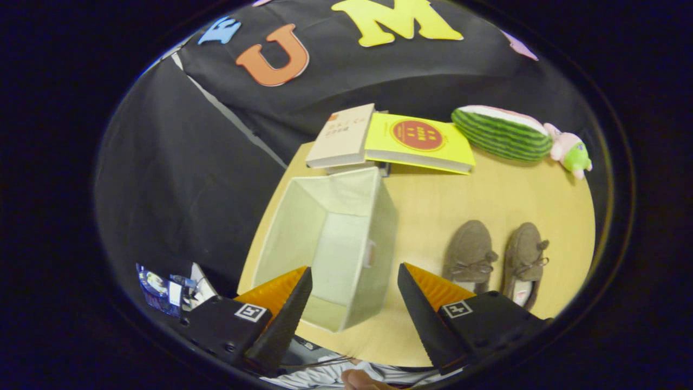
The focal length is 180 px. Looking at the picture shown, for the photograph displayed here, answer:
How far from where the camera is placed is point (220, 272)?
73.4 cm

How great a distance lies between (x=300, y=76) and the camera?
0.490 metres

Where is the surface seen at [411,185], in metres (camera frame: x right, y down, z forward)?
(0.149, -0.049, 0.430)

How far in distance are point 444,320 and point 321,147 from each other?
0.498 m

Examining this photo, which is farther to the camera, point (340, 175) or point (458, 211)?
point (458, 211)

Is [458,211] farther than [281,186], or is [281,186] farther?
[281,186]

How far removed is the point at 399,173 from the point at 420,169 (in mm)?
62

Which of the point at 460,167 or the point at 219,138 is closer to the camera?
the point at 460,167

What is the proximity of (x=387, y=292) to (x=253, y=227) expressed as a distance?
0.893m

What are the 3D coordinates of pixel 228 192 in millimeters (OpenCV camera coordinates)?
(-653, -59, 771)

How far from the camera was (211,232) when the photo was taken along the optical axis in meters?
0.712

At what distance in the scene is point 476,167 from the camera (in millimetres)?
373

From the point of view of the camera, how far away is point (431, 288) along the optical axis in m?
0.096

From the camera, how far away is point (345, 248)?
1.316 feet

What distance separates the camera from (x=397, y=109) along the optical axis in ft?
1.828

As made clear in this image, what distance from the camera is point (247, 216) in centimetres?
87.9

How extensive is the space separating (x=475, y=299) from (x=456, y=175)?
0.402 meters

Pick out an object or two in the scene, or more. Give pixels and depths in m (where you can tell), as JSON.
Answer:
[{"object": "pale book", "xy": [342, 136], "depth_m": 0.459}, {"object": "striped sleeve", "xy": [319, 376]}, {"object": "watermelon plush", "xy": [501, 132]}, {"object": "box", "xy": [330, 238], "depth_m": 0.434}, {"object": "small pink-and-green toy", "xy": [568, 150]}, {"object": "yellow book", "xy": [417, 142], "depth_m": 0.381}]
